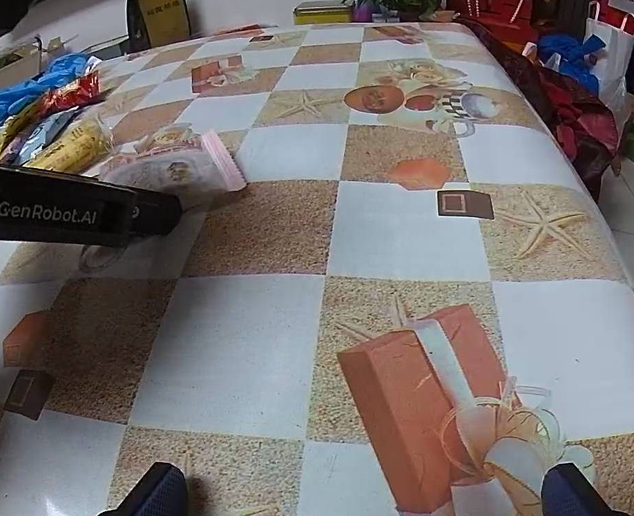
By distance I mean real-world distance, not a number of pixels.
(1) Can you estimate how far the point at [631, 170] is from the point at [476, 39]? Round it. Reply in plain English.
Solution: The distance separating the point at [476, 39] and the point at [631, 170] is roughly 49 in.
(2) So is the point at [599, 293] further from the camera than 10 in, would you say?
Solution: no
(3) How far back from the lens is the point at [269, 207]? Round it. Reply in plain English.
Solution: The point at [269, 207] is at a depth of 8 in.
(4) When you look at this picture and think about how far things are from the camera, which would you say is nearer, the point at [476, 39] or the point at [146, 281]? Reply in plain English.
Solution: Comparing the point at [476, 39] with the point at [146, 281], the nearer to the camera is the point at [146, 281].
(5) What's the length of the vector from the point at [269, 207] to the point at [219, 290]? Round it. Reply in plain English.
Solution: The distance separating the point at [269, 207] and the point at [219, 290] is roughly 2 in.
